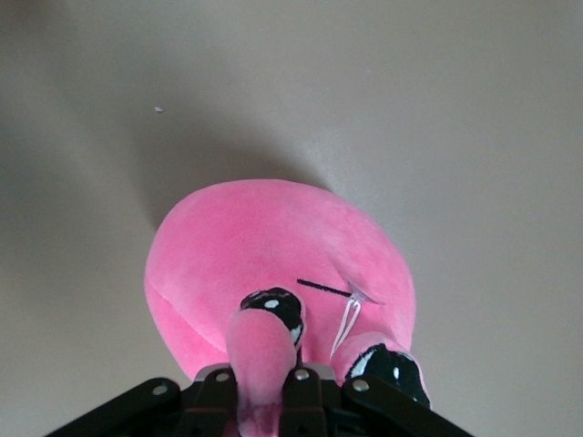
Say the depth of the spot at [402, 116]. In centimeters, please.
about 35.2 cm

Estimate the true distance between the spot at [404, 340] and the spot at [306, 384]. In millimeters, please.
about 170 mm

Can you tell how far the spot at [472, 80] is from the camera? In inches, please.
about 13.8 in

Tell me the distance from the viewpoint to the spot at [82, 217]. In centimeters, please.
about 35.3 cm

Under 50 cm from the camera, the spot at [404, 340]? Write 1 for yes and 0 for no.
1

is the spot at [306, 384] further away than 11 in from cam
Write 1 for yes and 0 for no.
0

